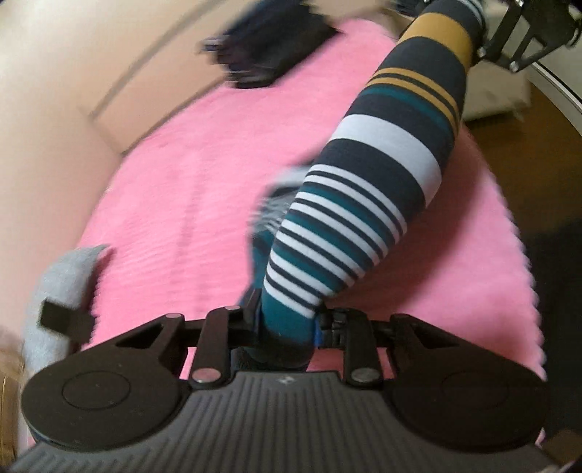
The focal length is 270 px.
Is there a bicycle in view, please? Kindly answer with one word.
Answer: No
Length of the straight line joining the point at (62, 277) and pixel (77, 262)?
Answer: about 5.7cm
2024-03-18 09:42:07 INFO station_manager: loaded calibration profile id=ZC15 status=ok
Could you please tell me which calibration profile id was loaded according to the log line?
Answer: Profile id ZC15
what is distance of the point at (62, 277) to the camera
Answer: about 48.9cm
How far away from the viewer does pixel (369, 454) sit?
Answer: about 3.8cm
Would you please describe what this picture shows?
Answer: A black gripper holds a striped piece of fabric in dark blue, teal, white and mustard above a pink surface, with a blurred room behind it.
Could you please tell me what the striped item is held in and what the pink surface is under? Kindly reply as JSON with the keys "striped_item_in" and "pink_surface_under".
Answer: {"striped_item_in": "the gripper", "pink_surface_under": "the striped item"}
